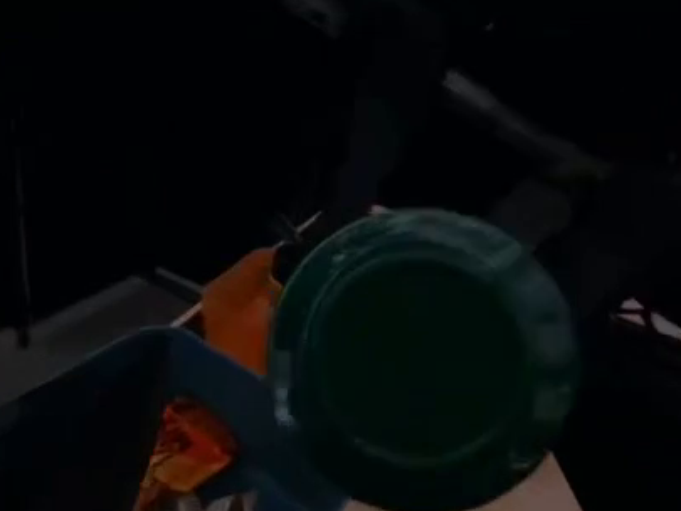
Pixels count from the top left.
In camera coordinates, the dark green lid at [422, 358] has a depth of 8 cm.
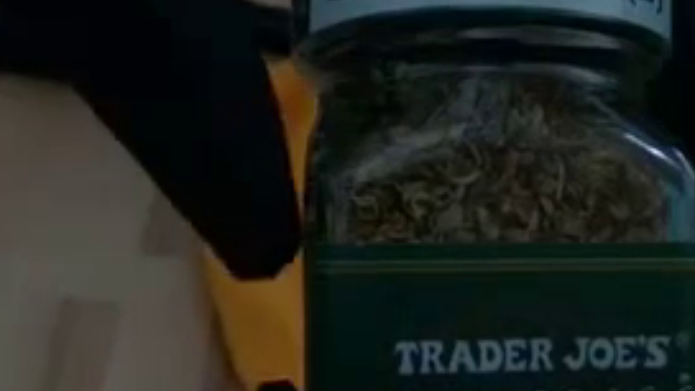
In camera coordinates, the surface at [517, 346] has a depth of 8 cm.
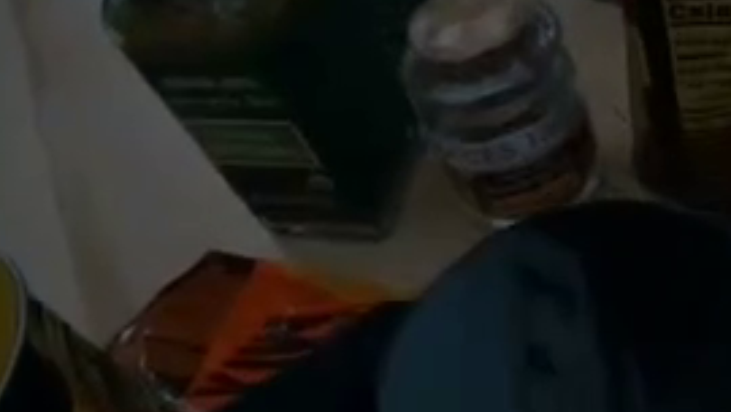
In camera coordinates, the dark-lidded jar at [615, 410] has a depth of 7 cm.
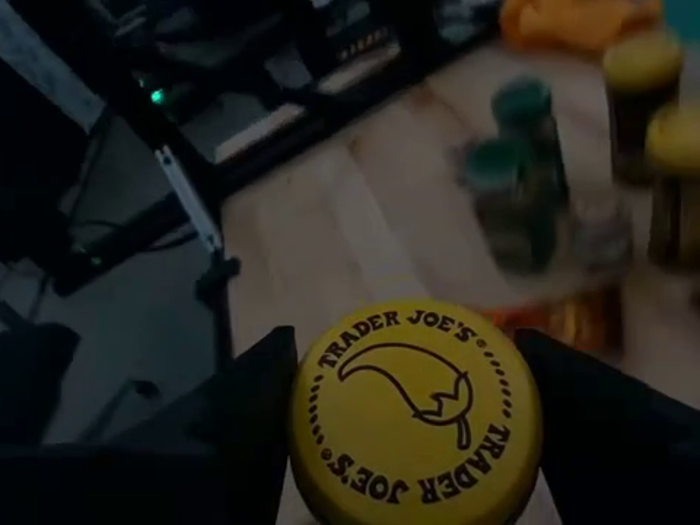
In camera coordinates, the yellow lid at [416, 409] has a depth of 8 cm.
